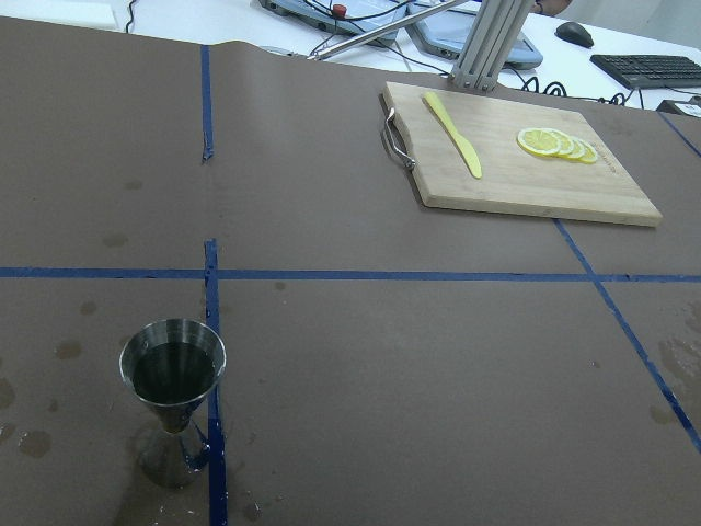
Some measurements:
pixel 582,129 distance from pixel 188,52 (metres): 0.567
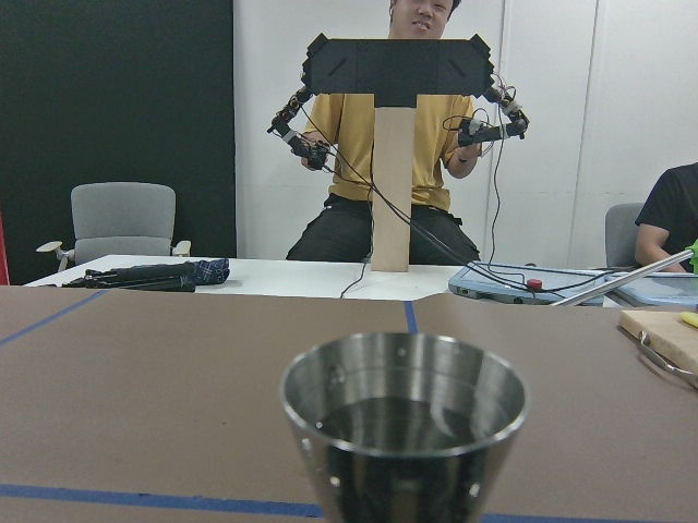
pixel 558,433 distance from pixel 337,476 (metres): 0.232
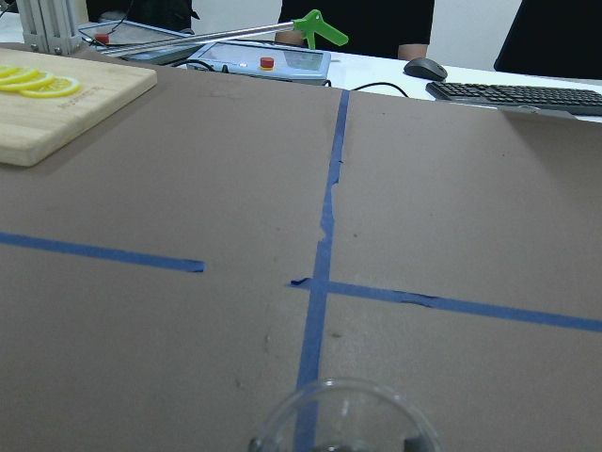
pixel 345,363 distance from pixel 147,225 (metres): 0.166
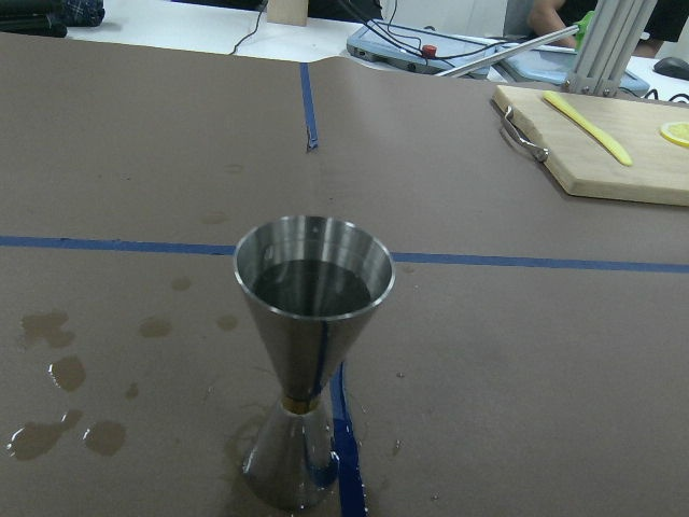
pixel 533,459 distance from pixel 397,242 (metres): 0.172
